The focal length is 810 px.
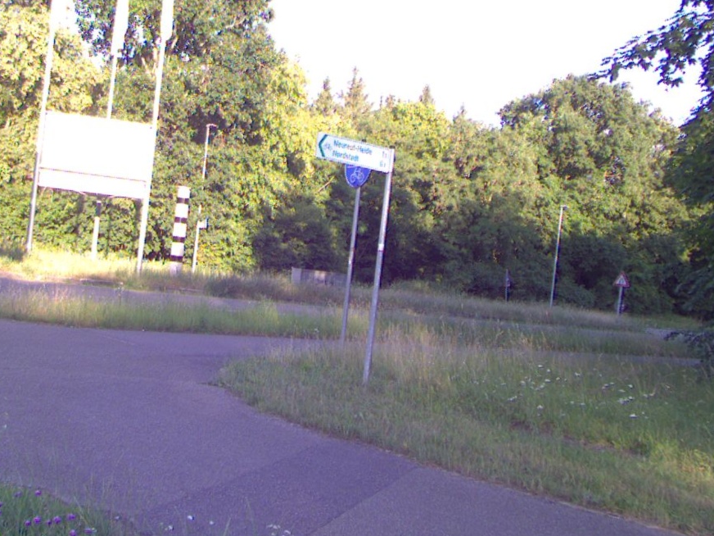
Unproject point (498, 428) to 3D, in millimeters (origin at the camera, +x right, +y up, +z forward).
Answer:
(1266, -1413, 7681)

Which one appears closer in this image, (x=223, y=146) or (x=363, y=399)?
(x=363, y=399)

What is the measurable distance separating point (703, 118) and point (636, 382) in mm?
3395

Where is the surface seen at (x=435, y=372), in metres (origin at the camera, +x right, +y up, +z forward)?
(0.85, -1.14, 9.41)

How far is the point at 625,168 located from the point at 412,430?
73.0 meters

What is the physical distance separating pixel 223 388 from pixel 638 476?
3.84 meters

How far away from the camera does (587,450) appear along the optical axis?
23.7 ft

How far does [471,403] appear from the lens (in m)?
8.50

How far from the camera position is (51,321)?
471 inches

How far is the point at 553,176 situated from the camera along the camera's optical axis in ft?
247

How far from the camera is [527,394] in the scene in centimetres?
950

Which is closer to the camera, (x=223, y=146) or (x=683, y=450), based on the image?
(x=683, y=450)

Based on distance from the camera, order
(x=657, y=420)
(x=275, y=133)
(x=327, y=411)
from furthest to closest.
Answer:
1. (x=275, y=133)
2. (x=657, y=420)
3. (x=327, y=411)

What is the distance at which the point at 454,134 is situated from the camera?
68275 mm

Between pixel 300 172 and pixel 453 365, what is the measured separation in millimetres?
51679

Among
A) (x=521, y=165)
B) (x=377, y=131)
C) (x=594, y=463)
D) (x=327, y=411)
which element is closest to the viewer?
(x=594, y=463)

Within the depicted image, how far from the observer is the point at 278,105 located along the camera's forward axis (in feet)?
185

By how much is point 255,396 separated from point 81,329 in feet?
17.3

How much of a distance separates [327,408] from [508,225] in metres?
60.2

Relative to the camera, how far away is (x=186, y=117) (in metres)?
49.4

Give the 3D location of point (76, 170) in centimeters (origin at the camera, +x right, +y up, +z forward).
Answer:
(-816, 275, 2266)

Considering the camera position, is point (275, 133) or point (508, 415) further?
point (275, 133)

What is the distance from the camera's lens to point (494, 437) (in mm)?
7304
